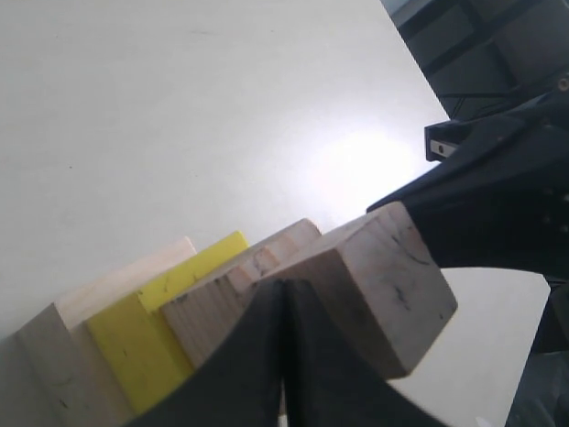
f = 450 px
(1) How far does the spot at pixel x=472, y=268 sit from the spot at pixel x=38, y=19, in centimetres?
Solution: 59.7
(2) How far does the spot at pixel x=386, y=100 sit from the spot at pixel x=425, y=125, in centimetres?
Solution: 10.1
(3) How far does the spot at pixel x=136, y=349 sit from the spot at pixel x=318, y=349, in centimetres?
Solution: 12.4
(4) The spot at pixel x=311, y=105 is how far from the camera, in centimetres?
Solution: 54.0
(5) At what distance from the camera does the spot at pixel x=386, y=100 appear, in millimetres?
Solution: 672
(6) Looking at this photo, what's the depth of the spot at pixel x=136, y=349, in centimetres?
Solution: 18.4
